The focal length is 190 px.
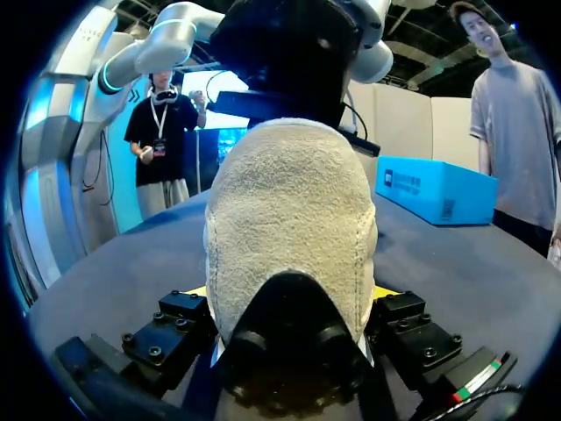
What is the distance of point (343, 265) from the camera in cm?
6.4

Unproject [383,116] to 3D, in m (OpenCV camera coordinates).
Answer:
(1.016, -1.117, 1.671)

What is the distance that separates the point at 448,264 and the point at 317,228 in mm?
243

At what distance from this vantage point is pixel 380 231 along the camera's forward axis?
0.295 metres

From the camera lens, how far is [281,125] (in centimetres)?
6.9

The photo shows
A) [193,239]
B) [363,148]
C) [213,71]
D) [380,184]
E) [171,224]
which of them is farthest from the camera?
[213,71]

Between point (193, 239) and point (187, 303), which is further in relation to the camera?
point (193, 239)

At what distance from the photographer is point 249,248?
0.064m

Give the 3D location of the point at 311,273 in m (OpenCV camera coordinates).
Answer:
(0.006, 0.020, 0.061)

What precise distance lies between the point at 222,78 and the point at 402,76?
4778 millimetres

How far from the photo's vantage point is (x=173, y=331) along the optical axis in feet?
0.163

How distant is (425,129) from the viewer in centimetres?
162.4

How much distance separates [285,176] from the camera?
2.61 inches

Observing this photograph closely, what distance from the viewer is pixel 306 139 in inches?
2.65

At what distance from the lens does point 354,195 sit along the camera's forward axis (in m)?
0.071

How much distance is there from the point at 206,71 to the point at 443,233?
2.119 m

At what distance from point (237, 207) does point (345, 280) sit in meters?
0.049

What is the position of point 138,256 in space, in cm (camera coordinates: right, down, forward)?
(-21.6, 5.7, 18.6)

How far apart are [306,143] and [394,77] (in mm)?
5786

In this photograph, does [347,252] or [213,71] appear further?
[213,71]

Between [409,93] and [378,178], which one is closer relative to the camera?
[378,178]

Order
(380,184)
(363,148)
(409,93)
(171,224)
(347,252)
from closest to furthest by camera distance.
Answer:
(347,252) → (363,148) → (171,224) → (380,184) → (409,93)

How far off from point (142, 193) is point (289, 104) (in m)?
1.159
